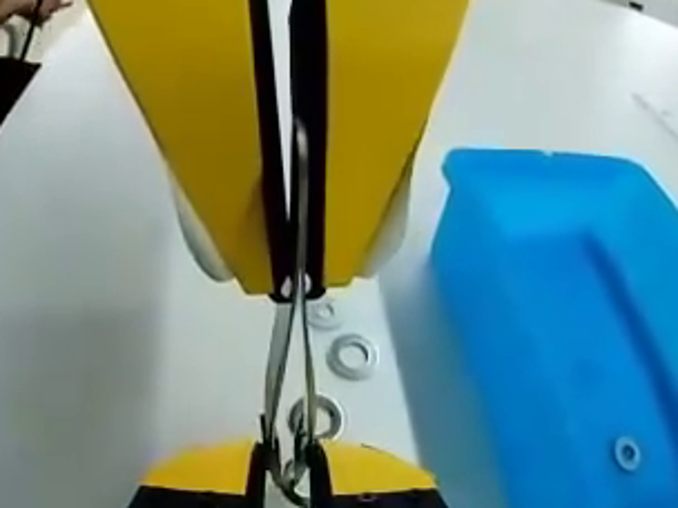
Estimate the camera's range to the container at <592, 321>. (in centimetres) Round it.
20
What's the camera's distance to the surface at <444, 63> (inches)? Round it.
2
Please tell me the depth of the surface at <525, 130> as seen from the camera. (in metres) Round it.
0.31
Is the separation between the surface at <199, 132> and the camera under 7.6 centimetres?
Yep
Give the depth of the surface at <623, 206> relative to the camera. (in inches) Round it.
8
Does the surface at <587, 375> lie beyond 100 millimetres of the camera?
Yep
